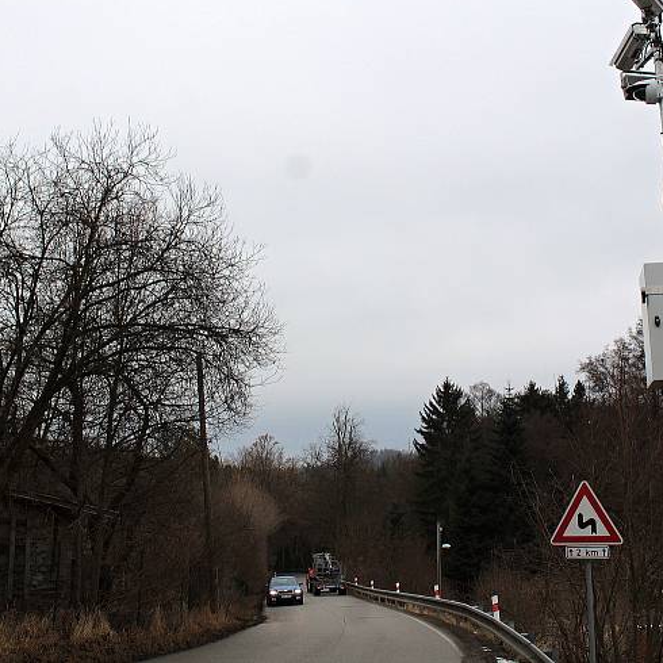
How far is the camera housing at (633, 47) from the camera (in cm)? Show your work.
Edges: (645, 24), (622, 71)
Real size ≈ 34.9 cm
Apparent size = √((645 − 622)² + (71 − 24)²) = 52 px
Focal length ≈ 870 px
Depth = focal length × real size ÷ apparent size = 870 × 34.9 ÷ 52 = 583.9 cm
